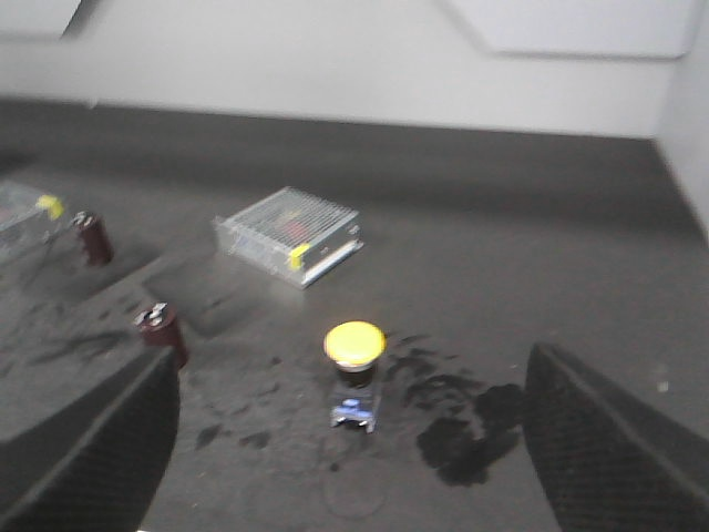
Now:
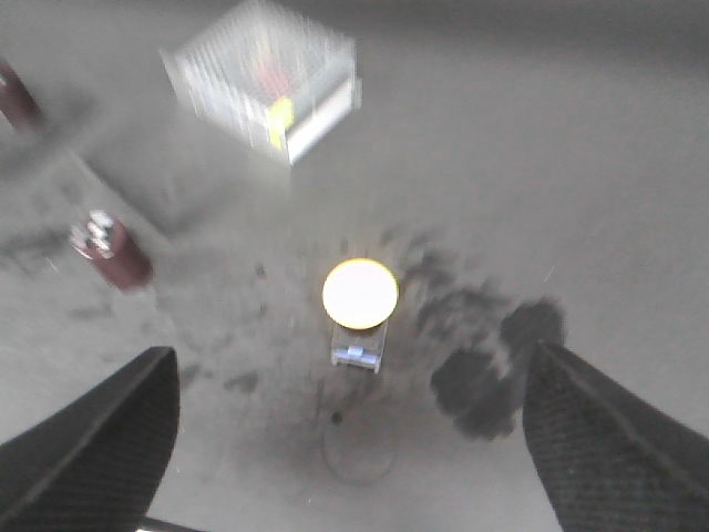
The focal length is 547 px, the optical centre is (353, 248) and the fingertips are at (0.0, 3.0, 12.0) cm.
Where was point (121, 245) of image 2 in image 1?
[170, 321]
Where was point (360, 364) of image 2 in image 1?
[356, 417]
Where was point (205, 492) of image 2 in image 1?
[217, 523]
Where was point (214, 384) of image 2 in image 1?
[231, 440]
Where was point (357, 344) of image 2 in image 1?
[353, 396]
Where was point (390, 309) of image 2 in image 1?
[379, 351]
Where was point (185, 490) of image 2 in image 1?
[200, 521]
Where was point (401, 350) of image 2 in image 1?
[391, 417]
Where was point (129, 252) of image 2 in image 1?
[174, 330]
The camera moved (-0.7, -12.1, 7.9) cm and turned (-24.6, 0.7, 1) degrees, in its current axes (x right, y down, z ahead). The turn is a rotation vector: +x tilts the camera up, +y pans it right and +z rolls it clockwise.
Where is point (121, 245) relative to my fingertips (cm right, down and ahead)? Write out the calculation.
In image 1: (170, 321)
Lens distortion: small
Without the rotation = (170, 321) rotated by (24.6, -0.7, -1) degrees = (155, 84)
Shift in y = 84 - 245 = -161 px
Pixels from centre = 84 - 248 = -164 px
Depth = (focal length * move down - pixels from centre * move ahead) / shift = (547 * (-12.1) - (-164) * 7.9) / (-161) = (-6618.7 - (-1295.6)) / (-161) = -5323.1 / (-161) = 33.1 cm
Right of the camera = (x - centre x) * depth / focal length = (121 - 353) * 33.1 / 547 = -14.0 cm
Down from the camera = (y - centre y) * depth / focal length = (245 - 248) * 33.1 / 547 = -0.2 cm
Offset = (right, down, depth) - fingertips = (-14.0, -0.2, 33.1) - (0.0, 3.0, 12.0) = (-14.0, -3.2, 21.1) cm
If I closed now, would that point be between the fingertips? no
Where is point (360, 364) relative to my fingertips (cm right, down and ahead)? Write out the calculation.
In image 1: (356, 417)
Lens distortion: small
Without the rotation = (356, 417) rotated by (24.6, -0.7, -1) degrees = (350, 177)
Shift in y = 177 - 364 = -187 px
Pixels from centre = 177 - 248 = -71 px
Depth = (focal length * move down - pixels from centre * move ahead) / shift = (547 * (-12.1) - (-71) * 7.9) / (-187) = (-6618.7 - (-560.9)) / (-187) = -6057.8 / (-187) = 32.4 cm
Right of the camera = (x - centre x) * depth / focal length = (360 - 353) * 32.4 / 547 = 0.4 cm
Down from the camera = (y - centre y) * depth / focal length = (364 - 248) * 32.4 / 547 = 6.9 cm
Offset = (right, down, depth) - fingertips = (0.4, 6.9, 32.4) - (0.0, 3.0, 12.0) = (0.4, 3.9, 20.4) cm
If I closed now, would that point be between the fingertips? no
